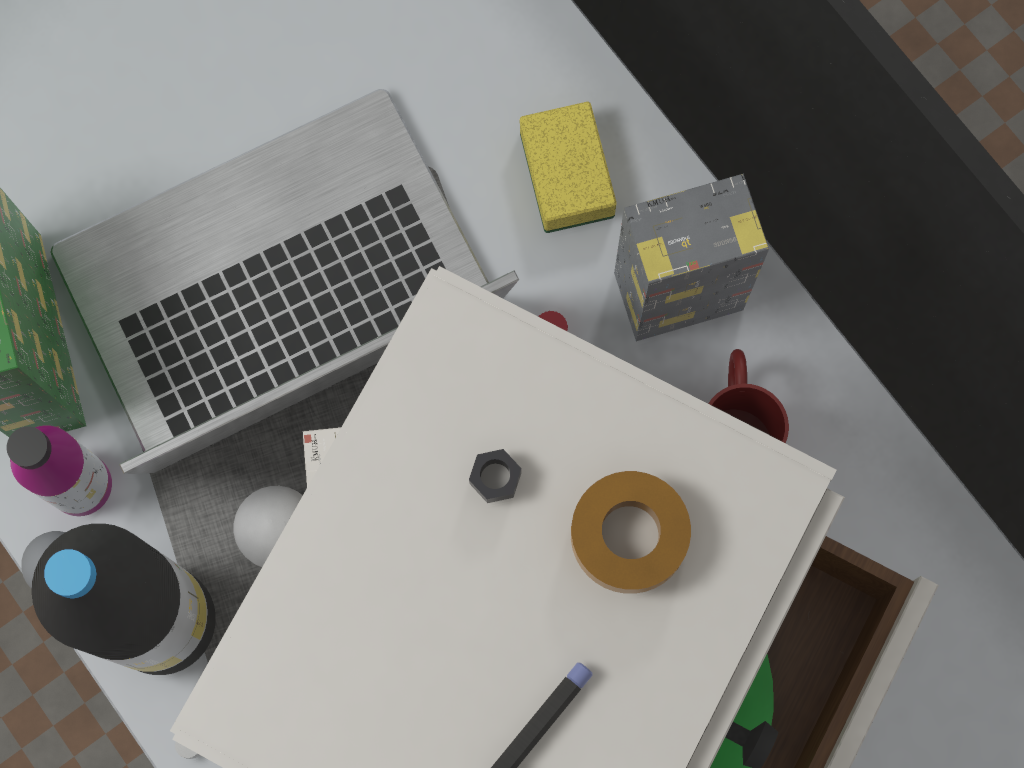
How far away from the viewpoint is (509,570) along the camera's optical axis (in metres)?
1.018

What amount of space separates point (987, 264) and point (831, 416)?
6.92 inches

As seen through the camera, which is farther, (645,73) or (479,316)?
(645,73)

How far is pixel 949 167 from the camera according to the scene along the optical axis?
1.437m

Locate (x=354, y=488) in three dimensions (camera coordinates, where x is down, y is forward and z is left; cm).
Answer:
(5.8, 103.0, 8.8)

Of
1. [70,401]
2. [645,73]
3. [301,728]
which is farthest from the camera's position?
[645,73]

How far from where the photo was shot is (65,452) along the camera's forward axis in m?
1.399

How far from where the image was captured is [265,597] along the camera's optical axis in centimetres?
101.6

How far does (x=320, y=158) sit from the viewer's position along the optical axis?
157.3 cm

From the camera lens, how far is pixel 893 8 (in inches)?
102.53

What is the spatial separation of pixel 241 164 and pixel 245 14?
14.4 cm

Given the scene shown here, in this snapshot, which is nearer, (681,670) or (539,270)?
(681,670)

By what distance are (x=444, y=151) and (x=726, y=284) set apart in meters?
0.291

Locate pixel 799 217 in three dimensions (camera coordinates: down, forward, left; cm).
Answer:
(-16.4, 182.1, -28.3)

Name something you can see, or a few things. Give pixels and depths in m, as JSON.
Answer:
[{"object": "bottle", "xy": [122, 600], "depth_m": 1.240}]

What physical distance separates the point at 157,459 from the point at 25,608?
1168 mm

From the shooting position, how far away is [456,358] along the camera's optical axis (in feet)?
3.430

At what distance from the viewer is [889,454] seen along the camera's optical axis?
152.5 centimetres
